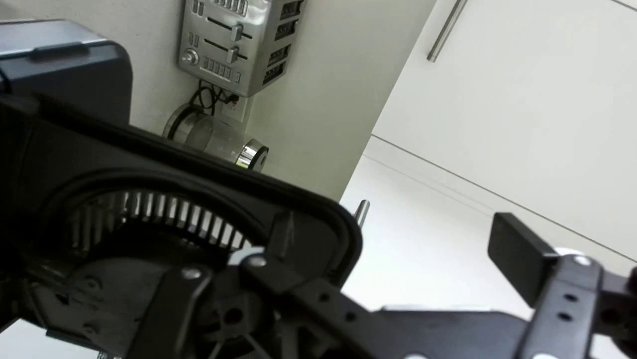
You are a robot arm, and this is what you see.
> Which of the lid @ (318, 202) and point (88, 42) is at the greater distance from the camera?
Point (88, 42).
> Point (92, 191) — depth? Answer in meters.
0.158 m.
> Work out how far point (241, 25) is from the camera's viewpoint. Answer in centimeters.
81.2 cm.
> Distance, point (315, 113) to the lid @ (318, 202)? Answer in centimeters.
103.0 cm.
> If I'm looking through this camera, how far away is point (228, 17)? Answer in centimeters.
80.9 cm.
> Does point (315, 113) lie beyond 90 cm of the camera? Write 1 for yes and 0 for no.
1
